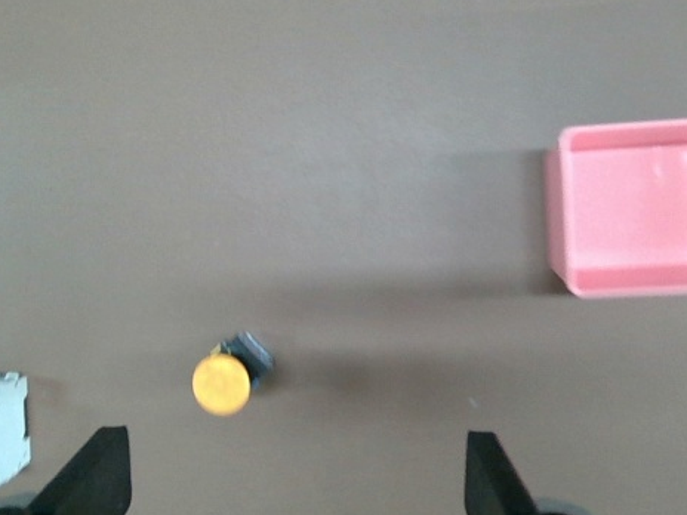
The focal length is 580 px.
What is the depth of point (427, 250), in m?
0.444
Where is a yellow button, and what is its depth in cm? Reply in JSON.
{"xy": [221, 376], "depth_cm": 38.1}
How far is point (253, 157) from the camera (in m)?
0.451
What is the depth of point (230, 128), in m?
0.452
